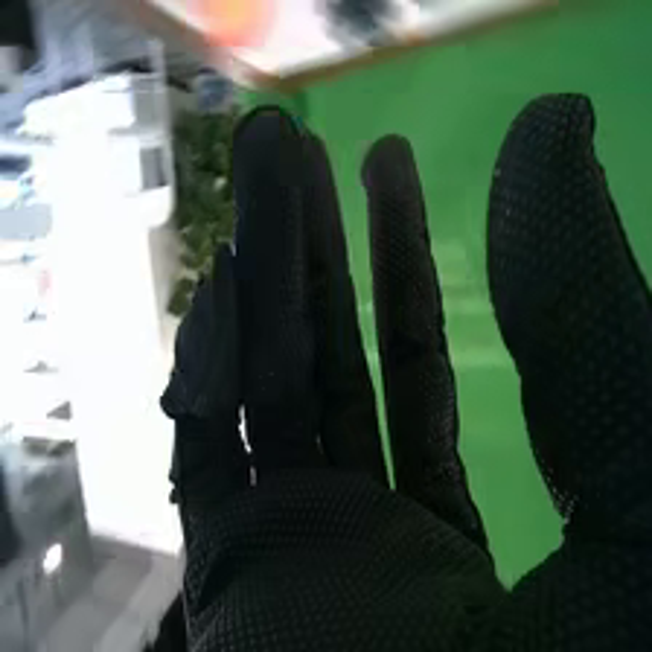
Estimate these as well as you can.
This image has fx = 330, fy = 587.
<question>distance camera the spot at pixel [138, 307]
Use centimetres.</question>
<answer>Around 259 centimetres</answer>
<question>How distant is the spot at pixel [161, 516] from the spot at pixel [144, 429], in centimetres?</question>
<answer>Around 46 centimetres</answer>
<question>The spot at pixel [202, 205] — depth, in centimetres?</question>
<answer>Around 259 centimetres</answer>
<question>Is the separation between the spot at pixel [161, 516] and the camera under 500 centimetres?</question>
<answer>Yep</answer>
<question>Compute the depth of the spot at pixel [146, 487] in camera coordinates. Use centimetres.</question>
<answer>Around 281 centimetres</answer>
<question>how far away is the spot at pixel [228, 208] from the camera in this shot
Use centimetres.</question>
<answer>Around 260 centimetres</answer>
